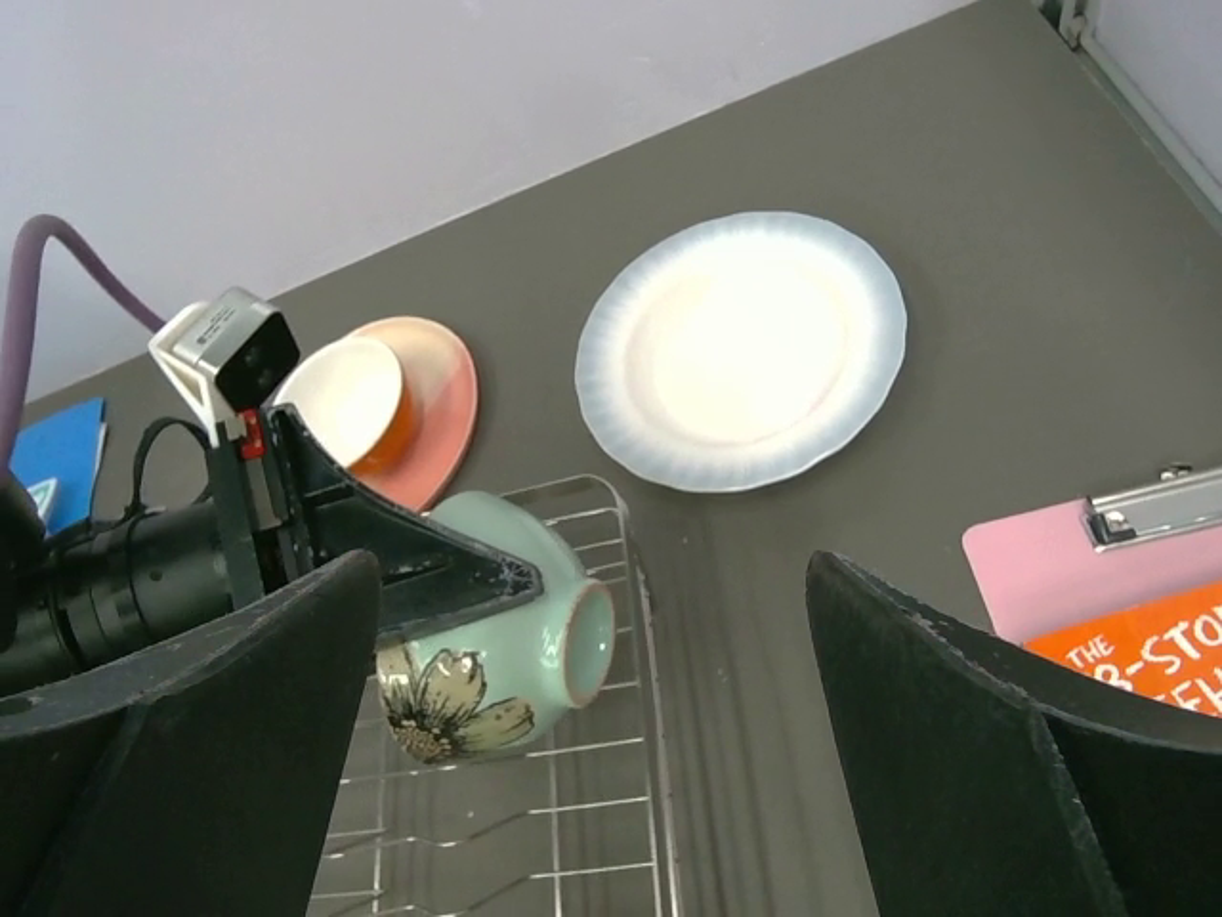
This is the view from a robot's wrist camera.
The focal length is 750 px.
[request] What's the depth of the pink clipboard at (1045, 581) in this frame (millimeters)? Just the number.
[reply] 380
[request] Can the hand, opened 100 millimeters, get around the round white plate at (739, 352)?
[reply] no
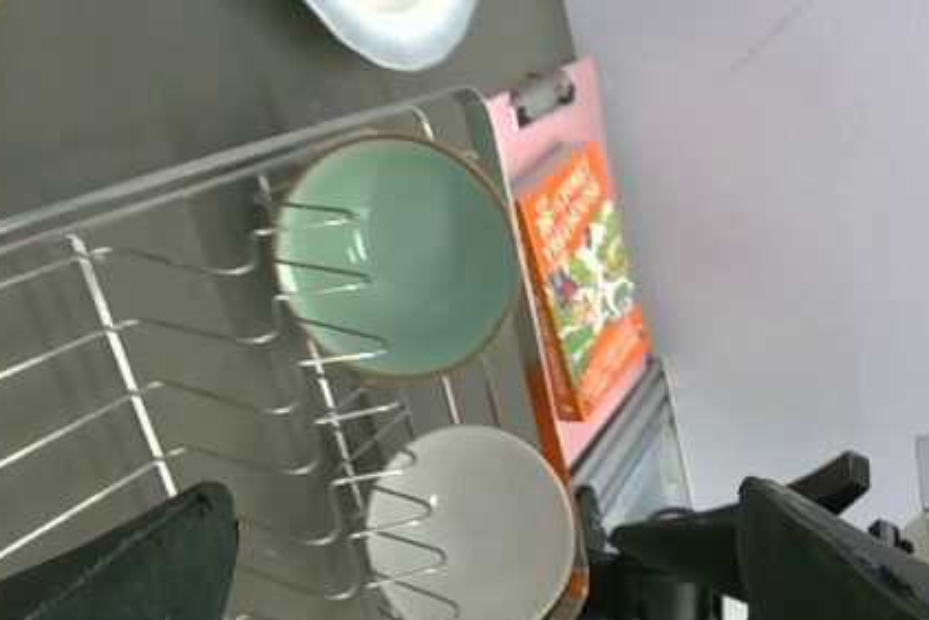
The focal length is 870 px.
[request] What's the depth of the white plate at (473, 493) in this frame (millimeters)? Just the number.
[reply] 461
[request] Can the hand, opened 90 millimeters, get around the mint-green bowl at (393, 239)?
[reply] no
